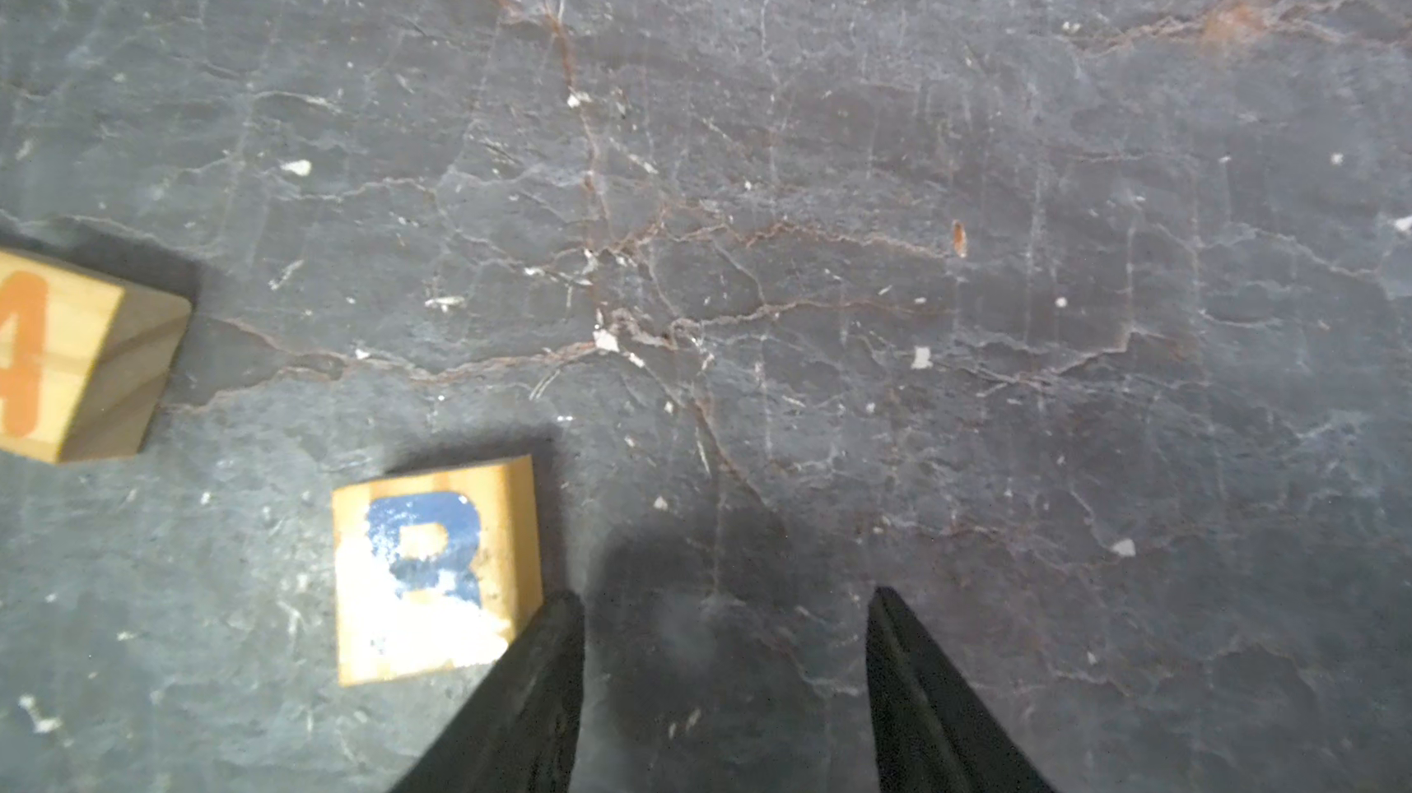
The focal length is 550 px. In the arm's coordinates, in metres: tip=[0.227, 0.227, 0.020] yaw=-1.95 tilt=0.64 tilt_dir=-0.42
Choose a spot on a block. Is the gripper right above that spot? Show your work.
Block: at (435, 535)
Going straight down, the gripper lands at: (727, 613)
Gap right in the picture ~ -0.049 m
Gap up in the picture ~ 0.016 m
Picture right, in the arm's axes = (cos(yaw), sin(yaw)) = (cos(-1.95), sin(-1.95)) = (-0.370, -0.929)
Picture up, in the arm's axes = (-sin(yaw), cos(yaw)) = (0.929, -0.370)
Move = gap right * picture right + gap up * picture up = -0.049 * (-0.370, -0.929) + 0.016 * (0.929, -0.370) = (0.033, 0.040) m
Target = tip + move = (0.227, 0.227) + (0.033, 0.040) = (0.260, 0.267) m
Distance to move = sqrt(0.033**2 + 0.040**2) = 0.052 m
Lined up (within 0.02 m)? 0.052 >= 0.02, so no
